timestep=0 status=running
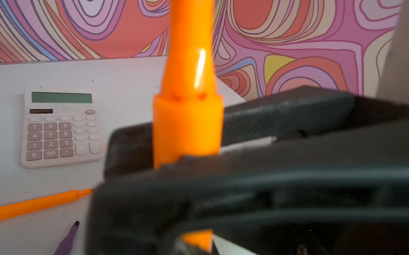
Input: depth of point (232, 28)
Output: 30.6 inches.
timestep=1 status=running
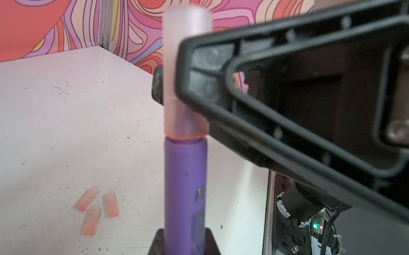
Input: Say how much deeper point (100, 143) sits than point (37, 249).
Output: 6.3 inches.
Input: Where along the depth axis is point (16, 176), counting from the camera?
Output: 10.5 inches.
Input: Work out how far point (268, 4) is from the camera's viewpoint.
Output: 22.5 inches.
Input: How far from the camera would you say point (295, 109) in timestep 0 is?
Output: 2.6 inches.
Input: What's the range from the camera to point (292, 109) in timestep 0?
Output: 2.6 inches.
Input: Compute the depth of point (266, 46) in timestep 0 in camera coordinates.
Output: 28.4 inches.
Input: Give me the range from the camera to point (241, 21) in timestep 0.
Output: 29.5 inches.
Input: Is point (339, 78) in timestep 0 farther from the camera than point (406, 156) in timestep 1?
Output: Yes.
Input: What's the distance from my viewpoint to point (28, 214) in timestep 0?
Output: 9.1 inches.
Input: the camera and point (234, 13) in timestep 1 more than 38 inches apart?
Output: No.
